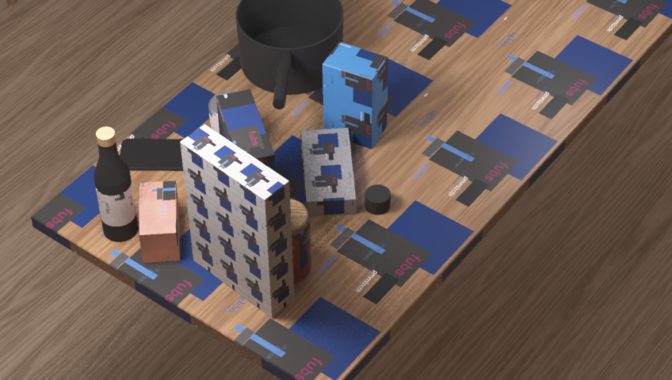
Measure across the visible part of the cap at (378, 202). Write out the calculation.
Real span ≈ 5.2 cm
Endpoints: (378, 184), (378, 214)
Apparent span = 214 - 184 = 30 px
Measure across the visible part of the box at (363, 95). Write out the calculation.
Real span ≈ 11.3 cm
Endpoints: (323, 95), (387, 96)
Apparent span = sqrt((387 - 323)^2 + (96 - 95)^2) = 64 px
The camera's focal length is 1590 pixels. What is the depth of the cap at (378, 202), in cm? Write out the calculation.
Depth = focal length * real span / apparent span = 1590 * 5.2 / 30 = 275.6 cm
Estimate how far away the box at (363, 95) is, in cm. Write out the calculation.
Depth = focal length * real span / apparent span = 1590 * 11.3 / 64 = 280.7 cm
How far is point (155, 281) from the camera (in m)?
2.640
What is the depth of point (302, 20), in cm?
306.5
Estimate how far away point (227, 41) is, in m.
4.163
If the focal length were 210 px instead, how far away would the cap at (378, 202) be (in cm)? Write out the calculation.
Depth = focal length * real span / apparent span = 210 * 5.2 / 30 = 36.4 cm
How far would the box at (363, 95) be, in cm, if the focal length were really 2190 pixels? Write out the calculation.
Depth = focal length * real span / apparent span = 2190 * 11.3 / 64 = 386.7 cm
